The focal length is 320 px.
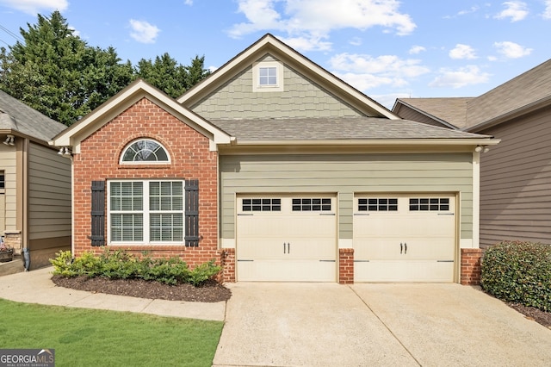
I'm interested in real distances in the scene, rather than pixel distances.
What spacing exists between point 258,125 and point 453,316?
22.4 ft

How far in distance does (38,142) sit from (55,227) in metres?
2.88

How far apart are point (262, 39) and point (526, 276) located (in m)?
9.41

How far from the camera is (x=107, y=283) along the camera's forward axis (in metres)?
7.16

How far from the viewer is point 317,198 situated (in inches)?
335

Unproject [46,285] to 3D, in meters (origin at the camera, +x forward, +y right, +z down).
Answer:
(7.41, -5.25, 2.34)

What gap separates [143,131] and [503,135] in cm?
1121

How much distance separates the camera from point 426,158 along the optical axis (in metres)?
8.42

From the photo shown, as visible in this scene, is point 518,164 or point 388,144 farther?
point 518,164

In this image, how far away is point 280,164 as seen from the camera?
332 inches

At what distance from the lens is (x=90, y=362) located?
156 inches

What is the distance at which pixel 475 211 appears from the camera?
8297 millimetres

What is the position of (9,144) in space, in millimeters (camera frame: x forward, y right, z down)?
(9227, -7605, -1122)

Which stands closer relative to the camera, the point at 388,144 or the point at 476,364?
the point at 476,364

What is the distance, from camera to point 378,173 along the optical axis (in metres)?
8.43

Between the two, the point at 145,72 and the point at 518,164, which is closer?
the point at 518,164

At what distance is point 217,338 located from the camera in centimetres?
482

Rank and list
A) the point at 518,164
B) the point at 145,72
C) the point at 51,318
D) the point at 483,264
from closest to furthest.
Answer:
the point at 51,318 → the point at 483,264 → the point at 518,164 → the point at 145,72

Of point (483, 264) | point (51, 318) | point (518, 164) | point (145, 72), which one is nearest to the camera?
point (51, 318)

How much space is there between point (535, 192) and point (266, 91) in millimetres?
8625

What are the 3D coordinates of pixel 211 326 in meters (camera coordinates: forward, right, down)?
(5.27, -1.05, 2.33)

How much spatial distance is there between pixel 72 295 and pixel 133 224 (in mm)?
1955

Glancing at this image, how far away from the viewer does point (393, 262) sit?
8422mm
